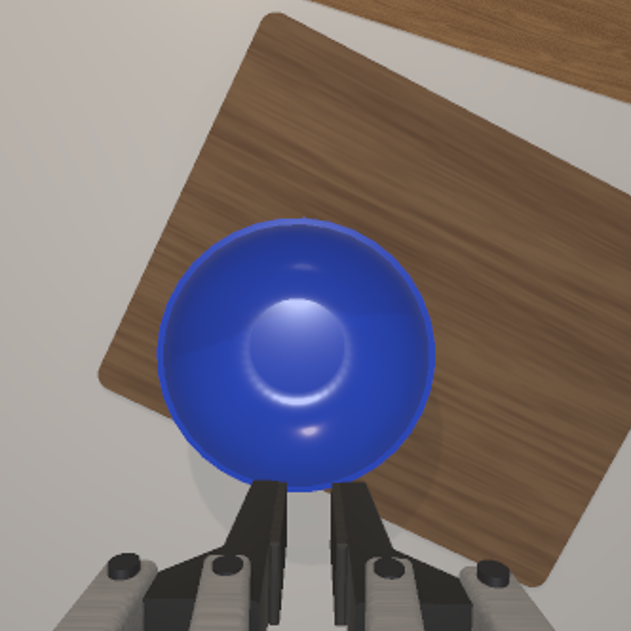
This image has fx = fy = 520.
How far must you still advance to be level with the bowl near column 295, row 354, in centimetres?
Approx. 17.8 centimetres.
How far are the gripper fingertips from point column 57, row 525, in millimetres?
Approx. 253 millimetres.
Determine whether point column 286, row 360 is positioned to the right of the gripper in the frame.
No.
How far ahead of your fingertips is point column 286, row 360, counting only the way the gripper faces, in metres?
Approx. 0.178 metres.
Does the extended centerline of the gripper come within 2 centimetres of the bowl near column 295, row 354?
Yes.
